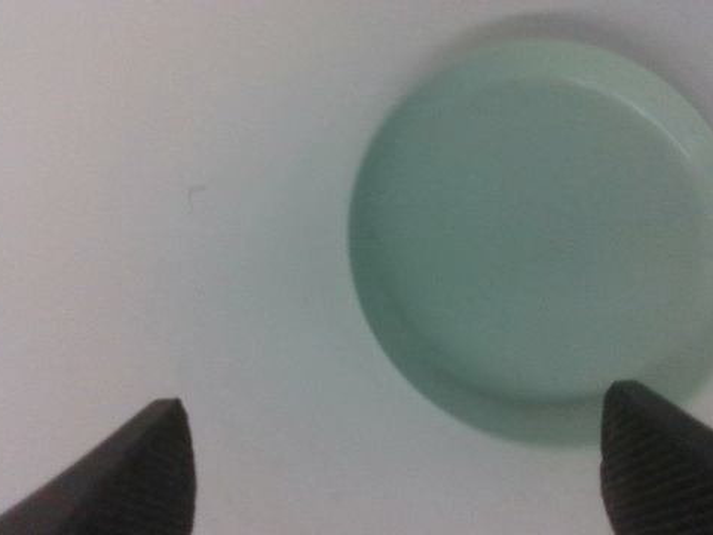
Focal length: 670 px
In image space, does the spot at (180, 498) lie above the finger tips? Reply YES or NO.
NO
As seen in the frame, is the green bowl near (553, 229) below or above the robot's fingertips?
above
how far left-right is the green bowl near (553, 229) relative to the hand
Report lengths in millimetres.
79 right
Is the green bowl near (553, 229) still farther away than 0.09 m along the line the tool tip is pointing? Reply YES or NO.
YES
